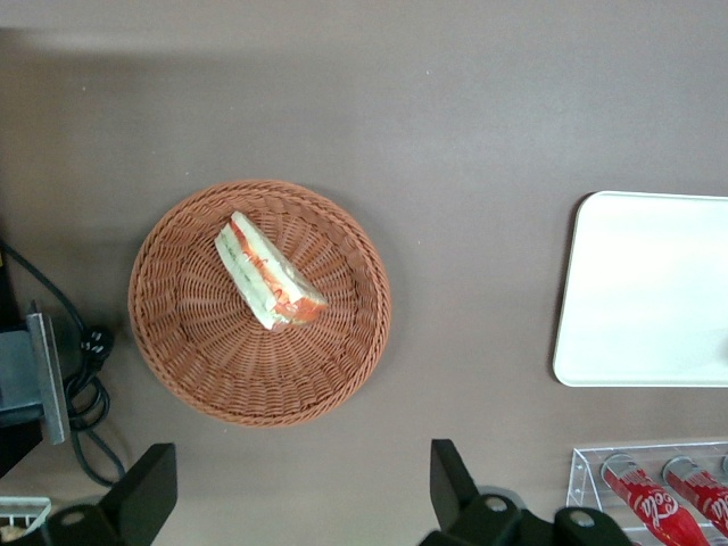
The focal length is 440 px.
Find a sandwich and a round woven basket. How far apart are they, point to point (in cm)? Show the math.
Sandwich: at (269, 273), depth ≈ 44.6 cm
Round woven basket: at (188, 363), depth ≈ 52.6 cm
Difference across the image ≈ 15.7 cm
Depth difference = 52.6 - 44.6 = 8.0 cm
Total distance = √(difference across the image² + depth difference²) = √(15.7² + 8.0²) = 17.6 cm
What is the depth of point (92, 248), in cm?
52.3
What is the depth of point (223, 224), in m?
0.52
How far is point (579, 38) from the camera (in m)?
0.52
